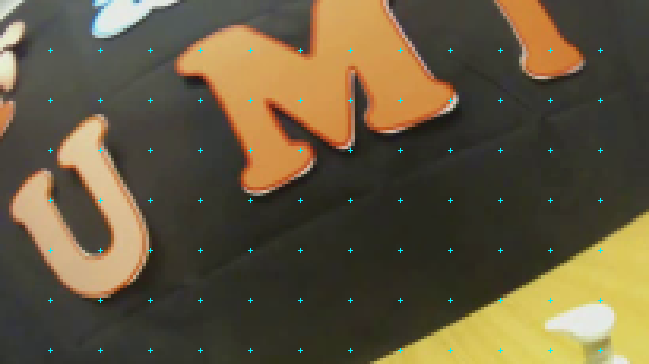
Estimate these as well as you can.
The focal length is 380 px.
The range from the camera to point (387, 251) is 644 millimetres.
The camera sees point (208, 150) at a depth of 634 millimetres.
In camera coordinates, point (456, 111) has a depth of 648 millimetres.
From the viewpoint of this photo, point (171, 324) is 631 millimetres away.
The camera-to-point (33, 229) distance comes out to 639 millimetres.
